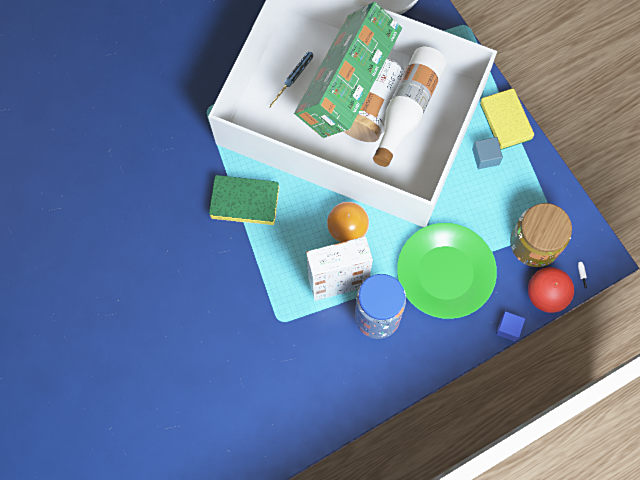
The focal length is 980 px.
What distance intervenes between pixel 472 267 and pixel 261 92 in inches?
19.36

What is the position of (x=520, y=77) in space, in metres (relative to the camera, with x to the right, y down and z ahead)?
(0.517, -0.419, 2.525)

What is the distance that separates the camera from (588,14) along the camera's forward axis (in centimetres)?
257.6

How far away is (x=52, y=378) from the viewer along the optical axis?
1628 mm

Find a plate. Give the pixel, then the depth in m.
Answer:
(447, 270), 1.669 m

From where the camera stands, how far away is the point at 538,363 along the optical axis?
2312mm

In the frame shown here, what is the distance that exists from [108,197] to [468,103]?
2.170ft

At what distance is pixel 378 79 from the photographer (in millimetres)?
1678

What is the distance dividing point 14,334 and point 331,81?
0.679 metres

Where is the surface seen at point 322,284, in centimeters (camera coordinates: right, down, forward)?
(0.4, 7.1, 156.5)

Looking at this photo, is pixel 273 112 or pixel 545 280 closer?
pixel 545 280

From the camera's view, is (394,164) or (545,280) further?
(394,164)

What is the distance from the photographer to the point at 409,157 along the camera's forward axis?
5.677ft

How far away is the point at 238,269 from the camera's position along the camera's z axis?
1.679 metres

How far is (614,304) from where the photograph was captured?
7.712ft

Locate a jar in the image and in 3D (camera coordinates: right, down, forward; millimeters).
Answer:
(541, 234), at (359, -9, 1589)

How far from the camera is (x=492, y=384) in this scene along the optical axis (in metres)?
2.298

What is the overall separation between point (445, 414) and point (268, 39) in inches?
39.13
